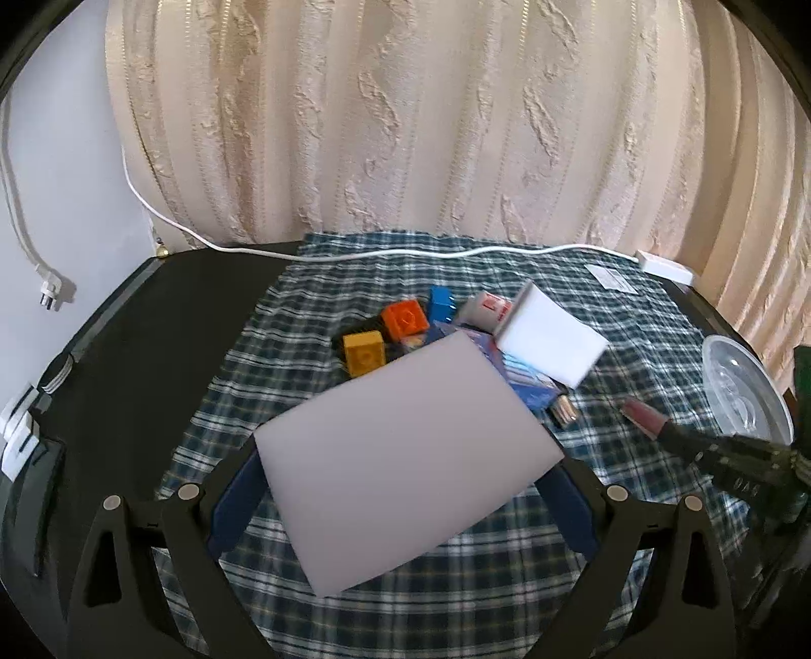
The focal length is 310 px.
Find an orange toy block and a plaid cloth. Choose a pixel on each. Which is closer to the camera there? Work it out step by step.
Orange toy block: at (364, 351), depth ≈ 25.6 cm
Plaid cloth: at (480, 595), depth ≈ 13.2 cm
Depths: 13.2 < 25.6
Answer: plaid cloth
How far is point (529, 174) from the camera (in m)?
0.413
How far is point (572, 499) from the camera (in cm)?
7.0
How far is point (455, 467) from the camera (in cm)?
8.3
